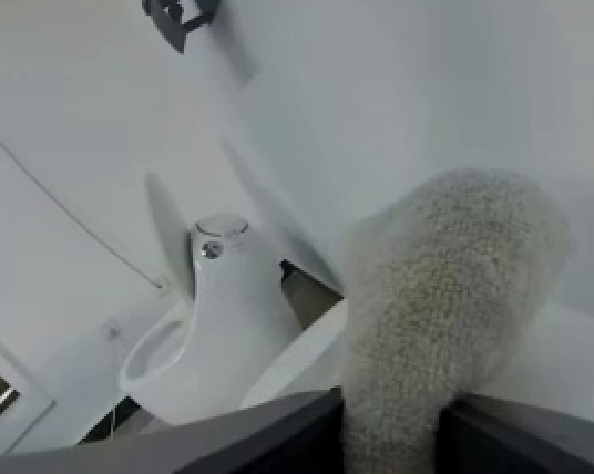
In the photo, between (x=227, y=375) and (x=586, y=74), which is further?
(x=227, y=375)

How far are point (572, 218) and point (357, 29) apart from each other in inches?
13.52

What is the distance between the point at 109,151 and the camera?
5.521ft

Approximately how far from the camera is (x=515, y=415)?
7.1 centimetres

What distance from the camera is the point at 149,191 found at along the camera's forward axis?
99.1 cm

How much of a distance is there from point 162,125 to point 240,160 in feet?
1.862

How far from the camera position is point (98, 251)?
1738 mm

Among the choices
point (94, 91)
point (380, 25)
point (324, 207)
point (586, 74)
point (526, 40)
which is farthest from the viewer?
point (94, 91)

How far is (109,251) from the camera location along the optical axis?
1754mm

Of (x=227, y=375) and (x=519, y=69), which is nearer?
(x=519, y=69)

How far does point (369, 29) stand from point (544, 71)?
221 millimetres

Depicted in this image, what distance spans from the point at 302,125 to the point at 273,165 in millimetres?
406

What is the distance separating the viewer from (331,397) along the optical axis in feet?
0.327

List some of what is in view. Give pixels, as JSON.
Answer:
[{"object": "cloth", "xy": [437, 300]}]

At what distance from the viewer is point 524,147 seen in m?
0.278

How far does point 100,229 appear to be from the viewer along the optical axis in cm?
172.3

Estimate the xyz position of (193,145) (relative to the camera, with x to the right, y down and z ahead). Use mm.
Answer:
(-571, -491, 1818)

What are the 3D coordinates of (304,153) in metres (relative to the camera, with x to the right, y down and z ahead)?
(0.015, -0.203, 0.813)
